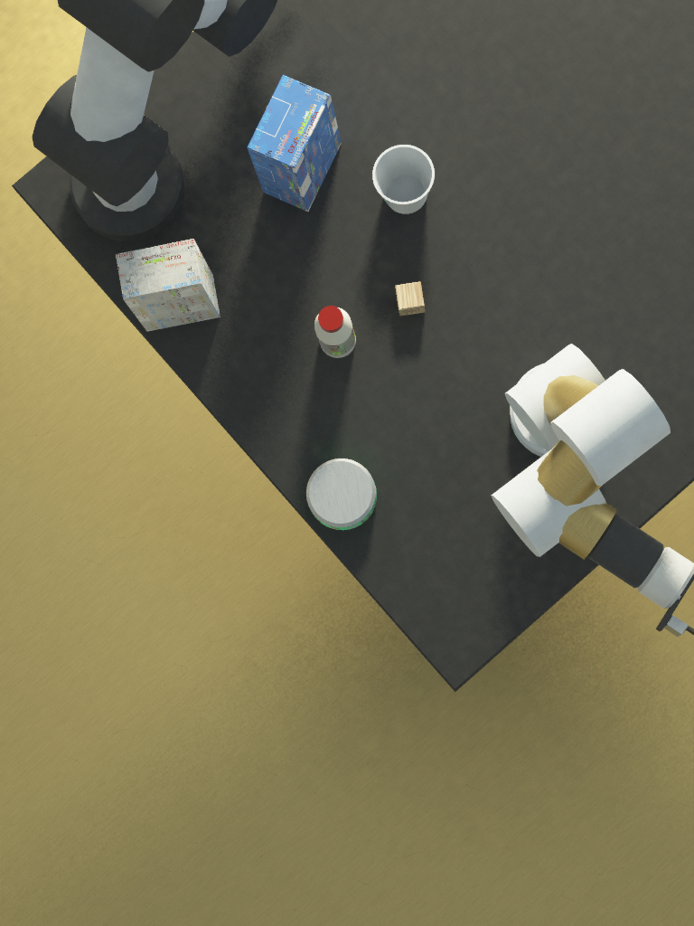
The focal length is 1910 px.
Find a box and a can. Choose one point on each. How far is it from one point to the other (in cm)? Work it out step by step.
Box: at (295, 143), depth ≈ 225.3 cm
Can: at (342, 494), depth ≈ 232.1 cm
Offset across the image ≈ 41.9 cm
Depth offset = 232.1 - 225.3 = 6.8 cm
Straight-line distance = sqrt(offset across the image^2 + depth offset^2) = sqrt(41.9^2 + 6.8^2) = 42.4 cm
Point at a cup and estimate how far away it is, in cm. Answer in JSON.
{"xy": [404, 177], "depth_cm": 241.4}
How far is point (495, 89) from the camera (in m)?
2.429
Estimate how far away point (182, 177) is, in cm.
241.3
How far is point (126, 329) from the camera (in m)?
3.312
